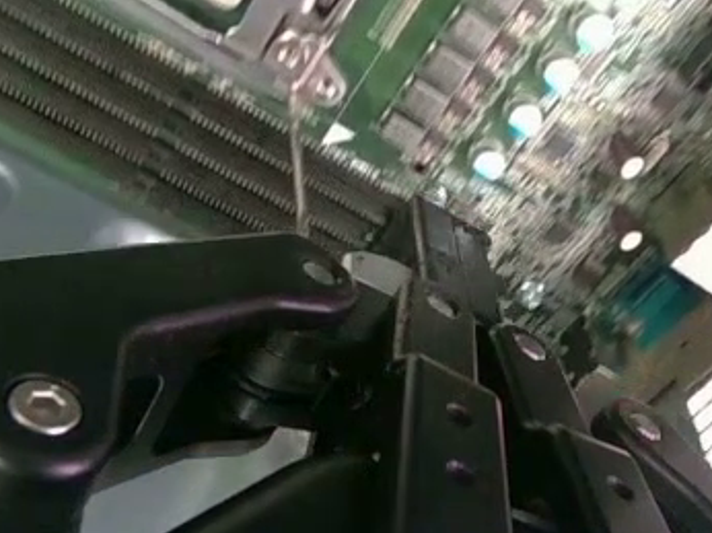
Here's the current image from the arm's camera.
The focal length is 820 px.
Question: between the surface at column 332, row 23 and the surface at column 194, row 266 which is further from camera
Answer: Farther: the surface at column 332, row 23

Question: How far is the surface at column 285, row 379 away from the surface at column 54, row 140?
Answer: It comes to 5.7 inches.

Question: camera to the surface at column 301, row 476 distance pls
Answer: Close to 3.4 inches.

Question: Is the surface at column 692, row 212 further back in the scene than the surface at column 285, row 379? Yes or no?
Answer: Yes

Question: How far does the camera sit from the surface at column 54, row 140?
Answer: It's 8.9 inches away.

